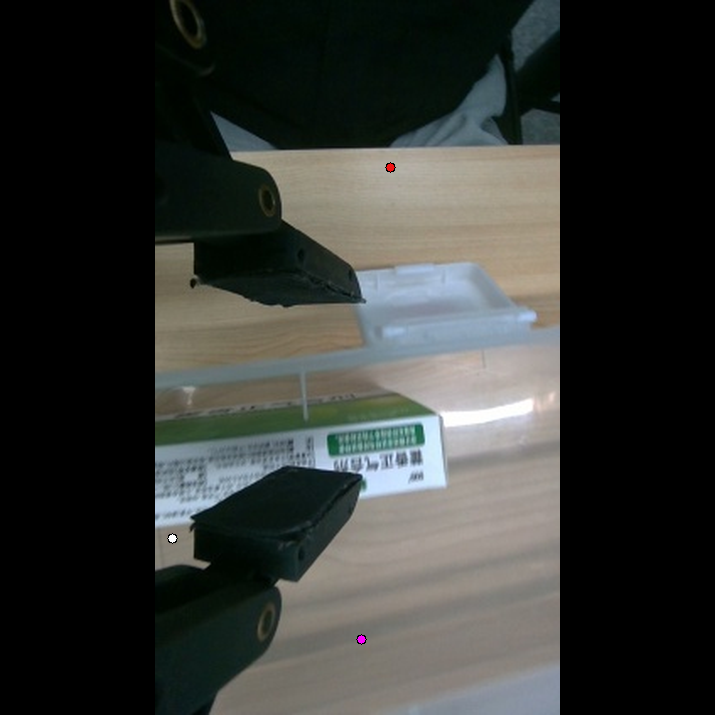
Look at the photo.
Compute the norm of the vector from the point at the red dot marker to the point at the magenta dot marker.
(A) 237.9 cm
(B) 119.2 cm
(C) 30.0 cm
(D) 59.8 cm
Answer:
(C) 30.0 cm
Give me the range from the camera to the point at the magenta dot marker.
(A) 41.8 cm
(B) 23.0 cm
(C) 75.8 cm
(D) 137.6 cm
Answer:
(B) 23.0 cm
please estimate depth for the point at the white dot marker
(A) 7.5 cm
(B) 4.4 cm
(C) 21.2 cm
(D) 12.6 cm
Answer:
(C) 21.2 cm
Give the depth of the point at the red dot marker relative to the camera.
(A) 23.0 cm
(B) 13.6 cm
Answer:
(A) 23.0 cm
